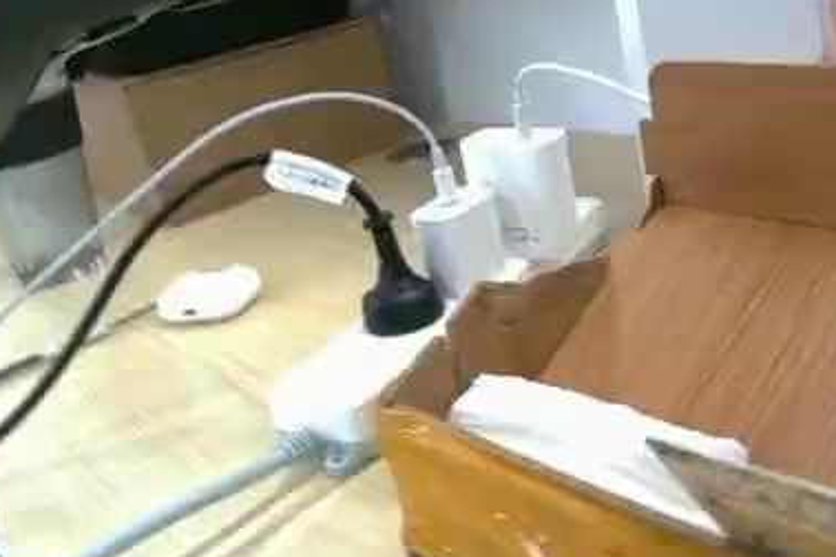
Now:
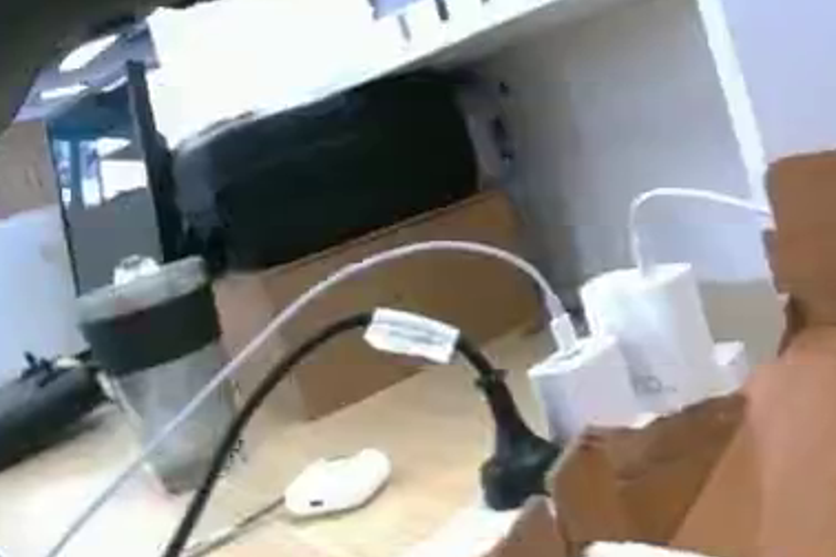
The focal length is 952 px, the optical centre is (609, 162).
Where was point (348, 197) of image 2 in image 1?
[216, 12]
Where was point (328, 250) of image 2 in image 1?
[191, 64]
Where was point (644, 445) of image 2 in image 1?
[525, 298]
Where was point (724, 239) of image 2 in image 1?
[585, 90]
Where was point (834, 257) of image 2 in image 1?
[699, 153]
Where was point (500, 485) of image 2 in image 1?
[381, 314]
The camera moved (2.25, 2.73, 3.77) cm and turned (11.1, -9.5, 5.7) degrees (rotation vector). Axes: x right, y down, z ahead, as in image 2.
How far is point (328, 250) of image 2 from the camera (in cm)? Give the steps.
Match in image 1: (191, 64)
Lens distortion: small
Corrected for the turn = (191, 64) rotated by (-11.1, 9.5, -5.7) degrees = (369, 282)
Parallax in x = 369 − 328 = 41 px
Pixels from centre = 369 − 609 = -240 px
Depth = (focal length × move right − pixels from centre × move ahead) / parallax = (952 × 2.25 − (-240) × 3.77) / 41 = (2142 − (-904.8)) / 41 = 3046.8 / 41 = 74.3 cm
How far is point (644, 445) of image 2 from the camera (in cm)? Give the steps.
Match in image 1: (525, 298)
Lens distortion: small
Corrected for the turn = (525, 298) rotated by (-11.1, 9.5, -5.7) degrees = (707, 494)
Parallax in x = 707 − 644 = 63 px
Pixels from centre = 707 − 609 = 98 px
Depth = (focal length × move right − pixels from centre × move ahead) / parallax = (952 × 2.25 − 98 × 3.77) / 63 = (2142 − 369.46) / 63 = 1772.54 / 63 = 28.1 cm
